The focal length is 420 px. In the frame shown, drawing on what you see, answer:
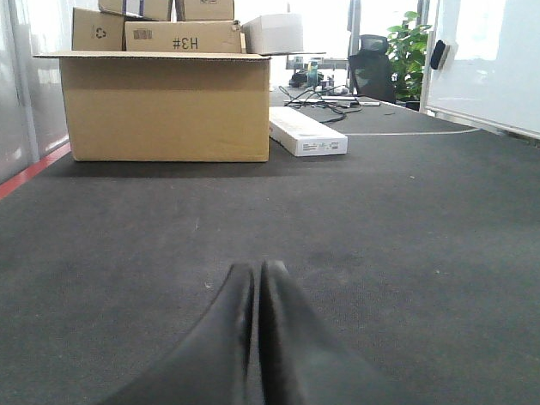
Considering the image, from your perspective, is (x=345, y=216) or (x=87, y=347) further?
(x=345, y=216)

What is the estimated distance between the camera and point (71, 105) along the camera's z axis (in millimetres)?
922

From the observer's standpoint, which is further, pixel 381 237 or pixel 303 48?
pixel 303 48

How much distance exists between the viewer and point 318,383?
0.213 ft

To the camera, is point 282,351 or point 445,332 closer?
point 282,351

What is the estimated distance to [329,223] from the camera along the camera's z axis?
0.661m

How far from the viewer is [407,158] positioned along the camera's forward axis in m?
1.066

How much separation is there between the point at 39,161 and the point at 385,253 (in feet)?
2.906

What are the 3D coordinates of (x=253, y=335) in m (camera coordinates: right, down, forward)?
(-0.004, 0.034, 0.110)

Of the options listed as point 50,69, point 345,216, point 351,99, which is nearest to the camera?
point 345,216

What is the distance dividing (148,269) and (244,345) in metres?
0.468

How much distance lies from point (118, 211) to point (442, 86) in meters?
1.480

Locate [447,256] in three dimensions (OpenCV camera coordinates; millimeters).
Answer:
(233, 70, 569)

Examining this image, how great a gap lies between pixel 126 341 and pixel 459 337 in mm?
310

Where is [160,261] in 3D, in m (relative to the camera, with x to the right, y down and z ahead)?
(-0.138, 0.074, 0.539)

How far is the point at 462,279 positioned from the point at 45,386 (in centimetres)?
44.2

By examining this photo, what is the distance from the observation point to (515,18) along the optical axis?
4.269ft

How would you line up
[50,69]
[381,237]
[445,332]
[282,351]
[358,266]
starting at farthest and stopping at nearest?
[50,69], [381,237], [358,266], [445,332], [282,351]

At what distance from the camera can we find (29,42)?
3.304 ft

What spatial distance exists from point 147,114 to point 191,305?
1.989 ft

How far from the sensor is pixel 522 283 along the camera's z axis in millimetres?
506

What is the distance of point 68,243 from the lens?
582 mm

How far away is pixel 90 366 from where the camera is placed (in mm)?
364
